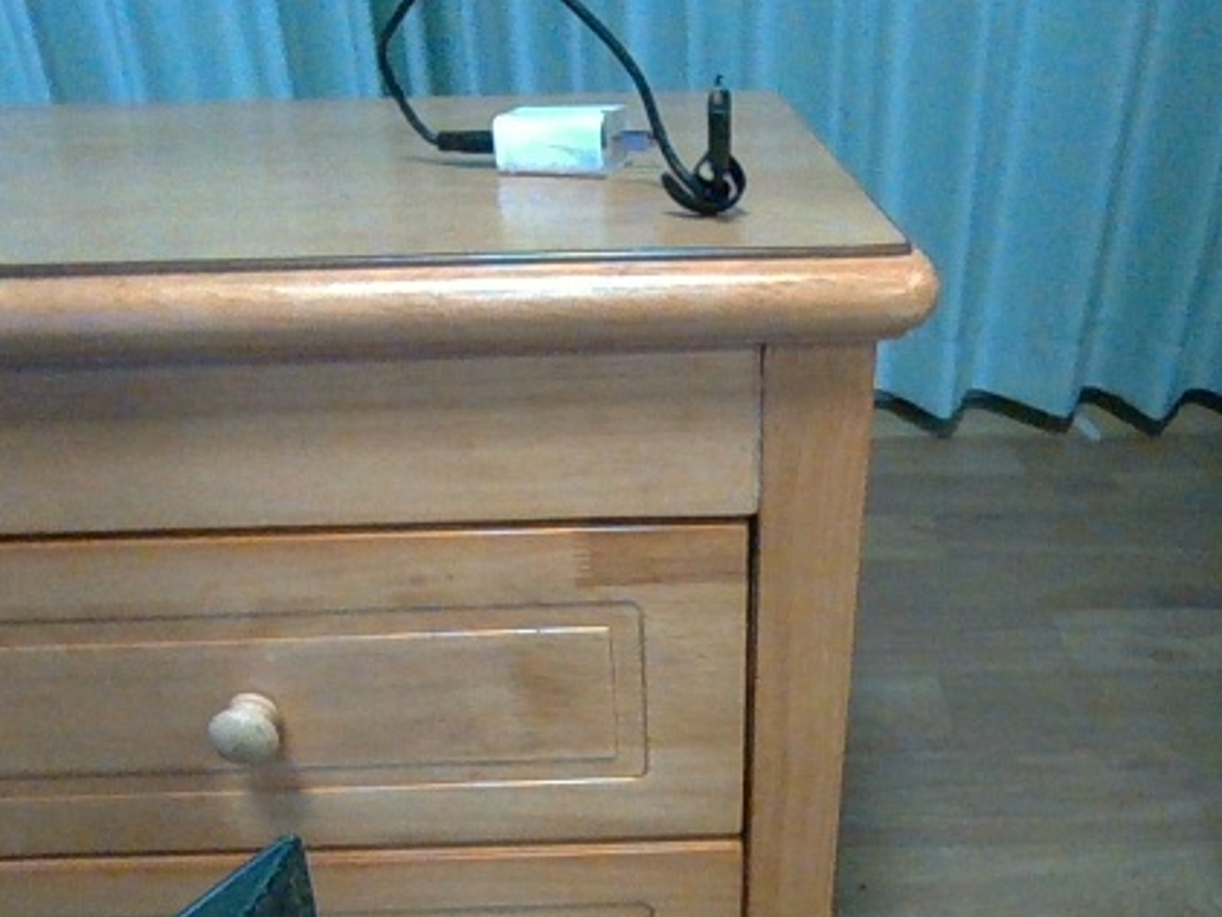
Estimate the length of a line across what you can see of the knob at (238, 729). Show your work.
Physical span ≈ 2.5 cm
Opposite edges: (207, 729), (280, 729)
Span in the image = 280 - 207 = 73 px
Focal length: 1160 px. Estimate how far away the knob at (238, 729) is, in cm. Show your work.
Distance from the camera = focal length × physical span / span in the image = 1160 × 2.5 / 73 = 39.7 cm
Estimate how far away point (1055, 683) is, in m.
0.983
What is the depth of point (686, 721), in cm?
44.0
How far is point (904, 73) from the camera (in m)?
1.260
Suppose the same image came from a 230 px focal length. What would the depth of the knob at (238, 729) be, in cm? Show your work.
Distance from the camera = focal length × physical span / span in the image = 230 × 2.5 / 73 = 7.9 cm
